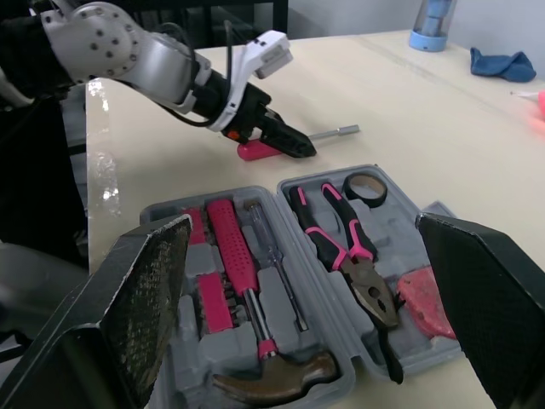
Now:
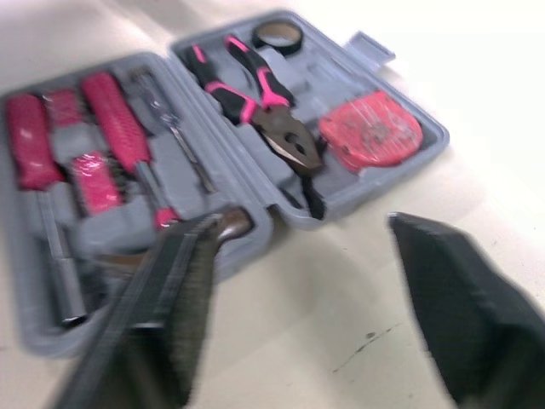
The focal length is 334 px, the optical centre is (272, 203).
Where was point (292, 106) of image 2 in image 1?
[375, 259]
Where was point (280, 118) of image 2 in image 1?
[365, 271]
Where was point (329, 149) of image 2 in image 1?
[405, 307]
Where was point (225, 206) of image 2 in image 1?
[314, 346]
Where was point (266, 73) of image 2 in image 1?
[355, 224]
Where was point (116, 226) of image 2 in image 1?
[227, 346]
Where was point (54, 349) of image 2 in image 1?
out of view
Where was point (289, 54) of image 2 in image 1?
[375, 207]
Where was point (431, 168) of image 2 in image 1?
hidden
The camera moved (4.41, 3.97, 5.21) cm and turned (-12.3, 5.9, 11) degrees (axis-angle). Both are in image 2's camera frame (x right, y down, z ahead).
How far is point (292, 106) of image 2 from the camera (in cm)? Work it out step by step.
Match in image 1: (375, 259)
Lens distortion: small
With the camera's turn undone = (375, 259) rotated by (12.3, -5.9, -11) degrees = (340, 170)
Shift in y = 170 − 106 = 64 px
Pixels from centre = 170 − 203 = -33 px
Depth = (focal length × move down − pixels from centre × move ahead) ÷ shift = (334 × 3.97 − (-33) × 5.21) ÷ 64 = (1325.98 − (-171.93)) ÷ 64 = 1497.91 ÷ 64 = 23.4 cm
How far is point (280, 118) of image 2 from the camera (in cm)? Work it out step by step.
Match in image 1: (365, 271)
Lens distortion: small
With the camera's turn undone = (365, 271) rotated by (12.3, -5.9, -11) degrees = (332, 183)
Shift in y = 183 − 118 = 65 px
Pixels from centre = 183 − 203 = -20 px
Depth = (focal length × move down − pixels from centre × move ahead) ÷ shift = (334 × 3.97 − (-20) × 5.21) ÷ 65 = (1325.98 − (-104.2)) ÷ 65 = 1430.18 ÷ 65 = 22.0 cm
